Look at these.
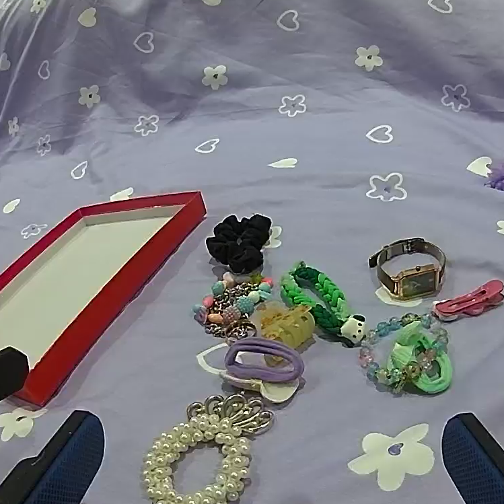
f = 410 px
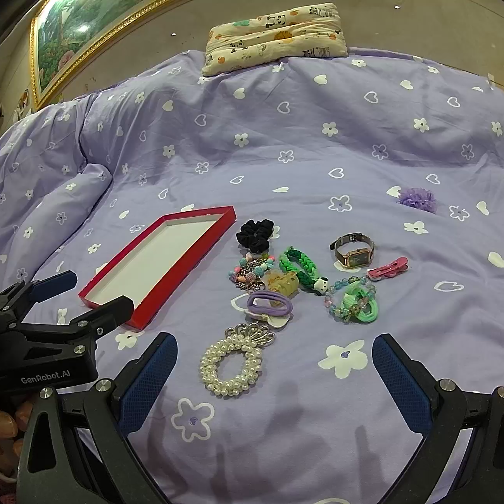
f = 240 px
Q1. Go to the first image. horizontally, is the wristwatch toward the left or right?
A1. right

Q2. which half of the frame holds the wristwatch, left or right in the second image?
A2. right

